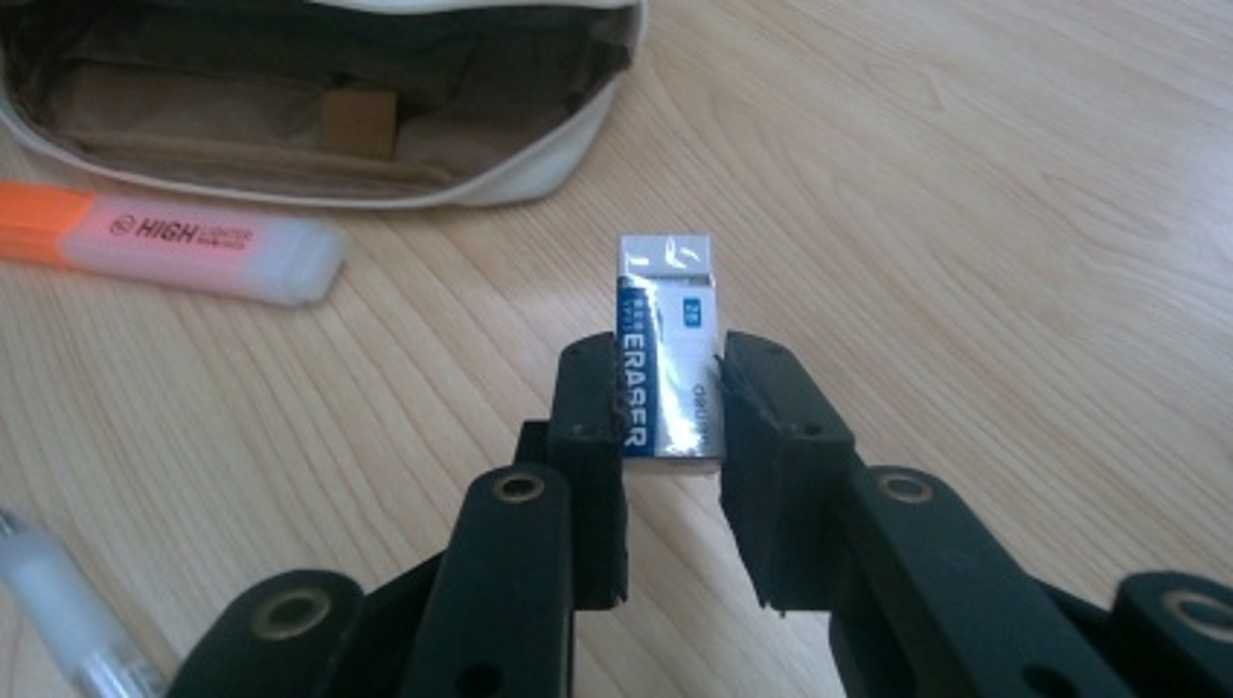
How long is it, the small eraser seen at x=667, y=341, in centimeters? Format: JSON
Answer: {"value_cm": 3.4}
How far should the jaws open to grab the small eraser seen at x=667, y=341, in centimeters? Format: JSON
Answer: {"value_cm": 1.4}
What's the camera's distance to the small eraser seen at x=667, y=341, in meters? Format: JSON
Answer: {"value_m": 0.093}
